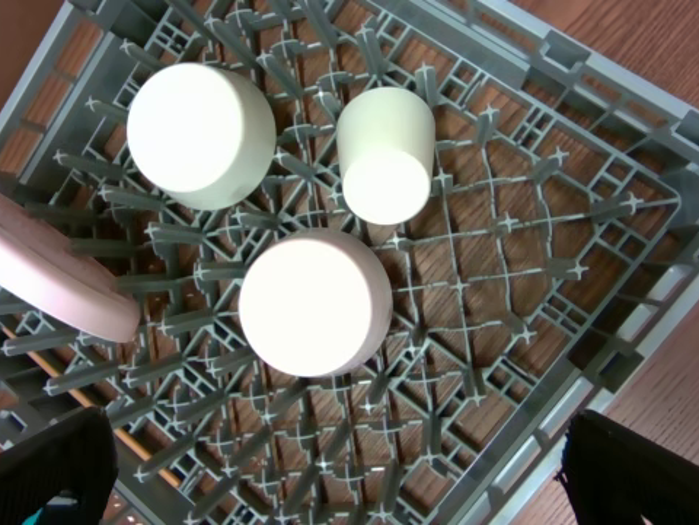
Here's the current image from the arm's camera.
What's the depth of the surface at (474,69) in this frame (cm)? Estimated at 39.0 centimetres.
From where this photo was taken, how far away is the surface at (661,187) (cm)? 36.3 centimetres from the camera.
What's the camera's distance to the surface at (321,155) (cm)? I'd estimate 41.5 centimetres.
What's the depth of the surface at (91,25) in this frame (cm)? Its depth is about 40.4 centimetres.
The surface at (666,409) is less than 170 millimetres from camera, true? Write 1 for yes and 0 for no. 0
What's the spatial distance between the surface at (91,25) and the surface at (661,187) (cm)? Best guess: 49.0 centimetres.
